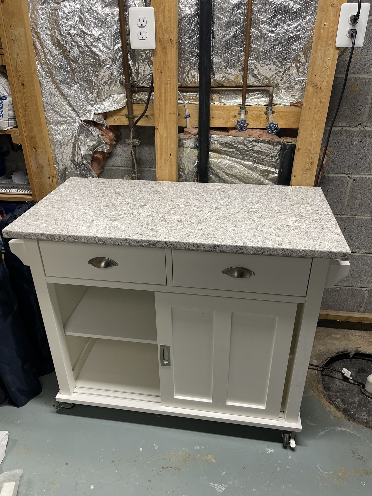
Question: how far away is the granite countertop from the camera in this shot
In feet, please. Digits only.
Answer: 4.9

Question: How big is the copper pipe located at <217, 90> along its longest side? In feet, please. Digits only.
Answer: 1.6

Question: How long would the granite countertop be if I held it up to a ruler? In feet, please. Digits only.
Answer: 3.2

